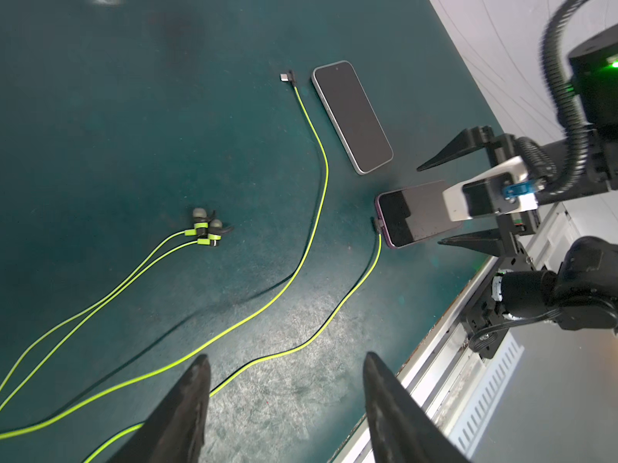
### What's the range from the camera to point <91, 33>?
Around 23.0 cm.

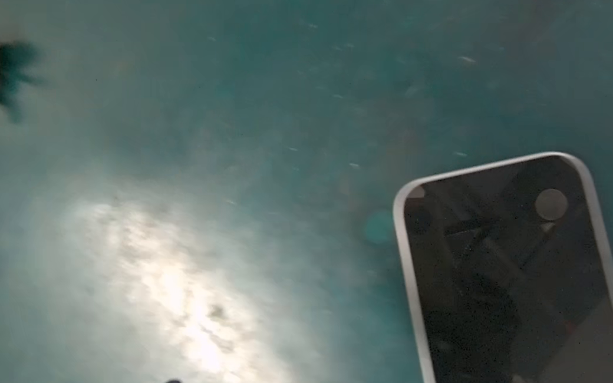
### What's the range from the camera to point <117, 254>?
Around 20.1 cm.

